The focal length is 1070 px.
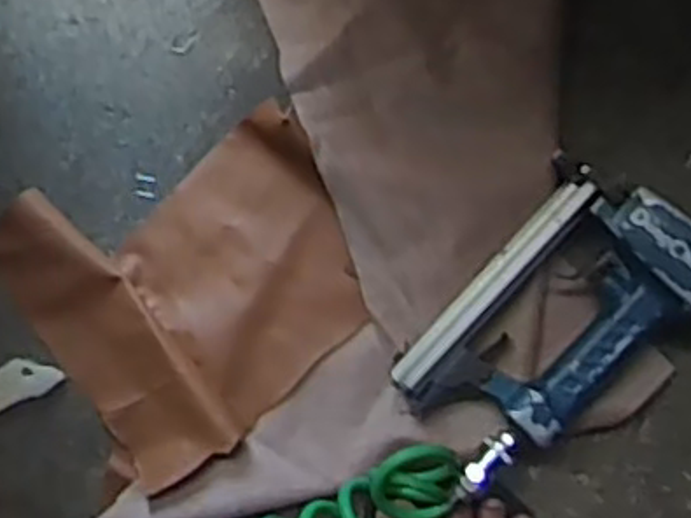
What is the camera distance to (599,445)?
0.692 m

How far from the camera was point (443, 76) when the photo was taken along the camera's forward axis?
0.688 m

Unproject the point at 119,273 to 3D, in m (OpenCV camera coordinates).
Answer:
(-0.152, 0.010, 0.712)

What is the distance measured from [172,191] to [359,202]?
129mm

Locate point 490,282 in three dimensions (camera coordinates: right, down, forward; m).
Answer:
(0.090, 0.015, 0.667)

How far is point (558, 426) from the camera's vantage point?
653 millimetres

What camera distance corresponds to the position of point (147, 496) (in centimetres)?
70.6

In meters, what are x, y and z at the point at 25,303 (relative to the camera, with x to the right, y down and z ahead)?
(-0.217, 0.030, 0.716)

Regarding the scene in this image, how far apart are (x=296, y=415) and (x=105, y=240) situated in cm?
17.5

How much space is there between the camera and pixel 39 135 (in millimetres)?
721

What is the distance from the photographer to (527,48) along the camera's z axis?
26.88 inches

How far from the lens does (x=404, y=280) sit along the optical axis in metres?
0.700

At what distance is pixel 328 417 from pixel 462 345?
10.4cm

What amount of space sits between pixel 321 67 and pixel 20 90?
208 mm

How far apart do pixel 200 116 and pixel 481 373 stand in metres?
0.253

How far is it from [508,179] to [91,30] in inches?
11.75

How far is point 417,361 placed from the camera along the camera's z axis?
0.671 metres

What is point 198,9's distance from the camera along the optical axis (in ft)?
2.360
